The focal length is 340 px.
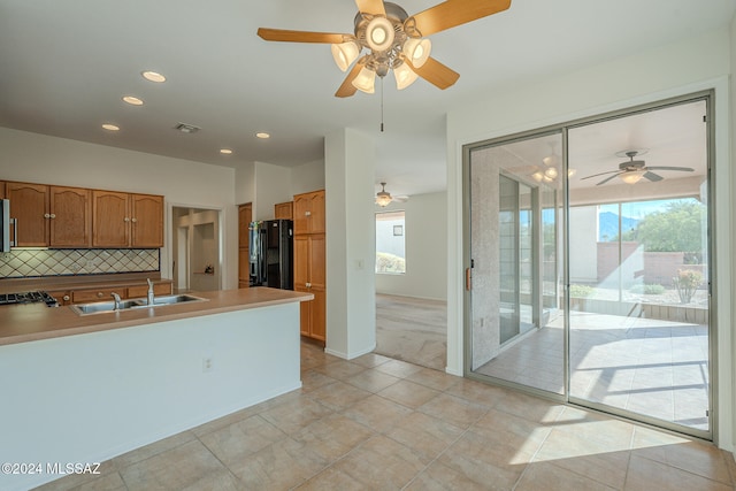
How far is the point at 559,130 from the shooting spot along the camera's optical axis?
2.98 metres

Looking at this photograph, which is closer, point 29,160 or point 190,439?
point 190,439

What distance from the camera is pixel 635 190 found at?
2.67m

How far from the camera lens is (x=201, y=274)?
7488mm

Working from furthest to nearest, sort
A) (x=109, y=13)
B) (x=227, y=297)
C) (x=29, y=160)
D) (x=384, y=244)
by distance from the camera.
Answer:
(x=384, y=244), (x=29, y=160), (x=227, y=297), (x=109, y=13)

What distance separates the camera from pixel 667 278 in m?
2.56

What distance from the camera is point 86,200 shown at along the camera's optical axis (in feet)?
14.2

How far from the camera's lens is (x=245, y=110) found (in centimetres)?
354

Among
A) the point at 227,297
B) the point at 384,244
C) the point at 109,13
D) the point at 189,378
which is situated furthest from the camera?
the point at 384,244

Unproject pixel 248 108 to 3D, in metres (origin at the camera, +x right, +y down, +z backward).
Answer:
(-1.23, -1.42, -3.48)

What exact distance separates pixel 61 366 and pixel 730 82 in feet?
15.4

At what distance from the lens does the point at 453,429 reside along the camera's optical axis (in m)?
2.51

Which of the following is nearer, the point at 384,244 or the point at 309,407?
the point at 309,407

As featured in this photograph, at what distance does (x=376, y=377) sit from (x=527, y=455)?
64.5 inches

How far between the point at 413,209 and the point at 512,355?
596cm

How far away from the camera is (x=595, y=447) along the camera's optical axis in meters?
2.28

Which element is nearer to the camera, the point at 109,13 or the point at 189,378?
the point at 109,13

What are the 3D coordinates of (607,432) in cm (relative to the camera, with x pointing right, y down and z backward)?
(175, 137, -246)

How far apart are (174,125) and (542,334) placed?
468 cm

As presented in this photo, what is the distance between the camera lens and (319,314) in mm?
4680

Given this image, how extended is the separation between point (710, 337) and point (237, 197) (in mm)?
6138

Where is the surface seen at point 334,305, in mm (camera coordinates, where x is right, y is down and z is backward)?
(-432, 761, -4289)

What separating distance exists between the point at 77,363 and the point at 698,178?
4.41 meters
